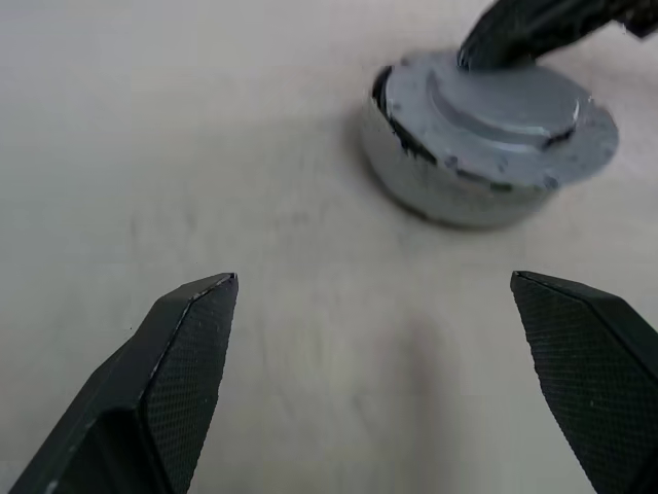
camera to point x=426, y=389 longer than camera to point x=540, y=279? yes
Distance of point x=358, y=408 from camera < 0.08 m? no
Range to point x=444, y=295 (metres)? No need to be exact. 0.14 m
What's the range from the camera to point x=348, y=308 (metres)? No need to be exact. 0.13 m
What distance is point x=435, y=55 from the camera at (metres)? No need to be exact. 0.16 m
